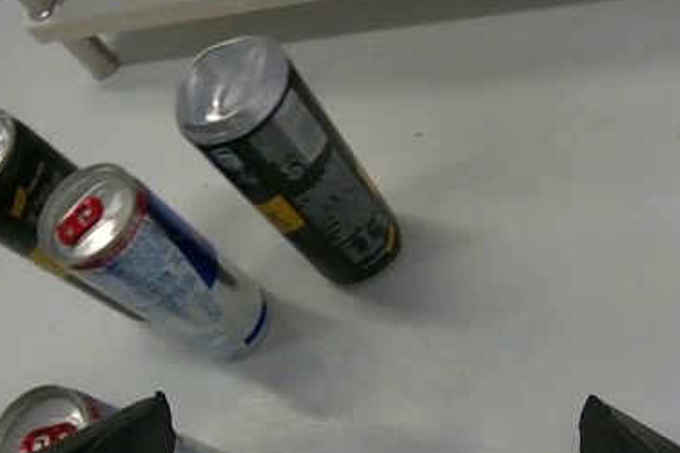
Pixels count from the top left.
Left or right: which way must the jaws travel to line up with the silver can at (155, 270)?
left
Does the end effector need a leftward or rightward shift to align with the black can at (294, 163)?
left
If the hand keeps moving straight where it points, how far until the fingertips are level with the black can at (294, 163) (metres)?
0.177m
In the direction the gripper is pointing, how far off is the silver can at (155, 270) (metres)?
0.151m
